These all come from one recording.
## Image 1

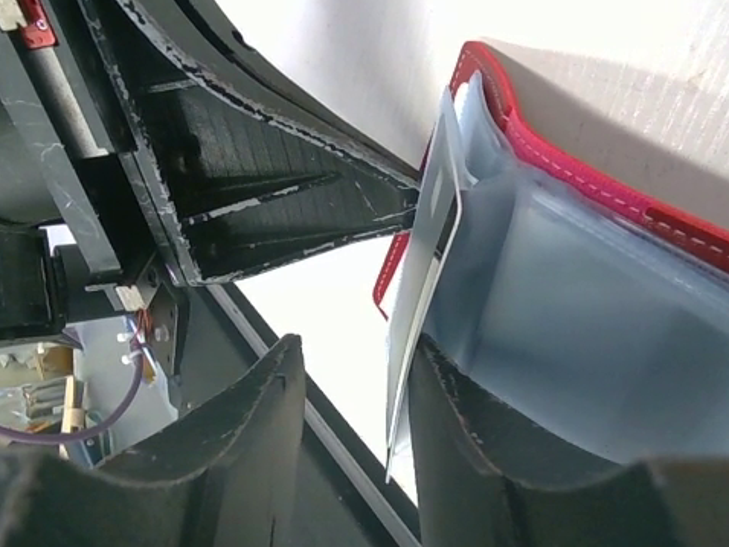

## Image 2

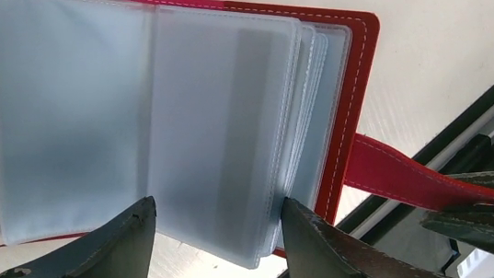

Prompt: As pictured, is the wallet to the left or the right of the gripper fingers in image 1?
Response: Right

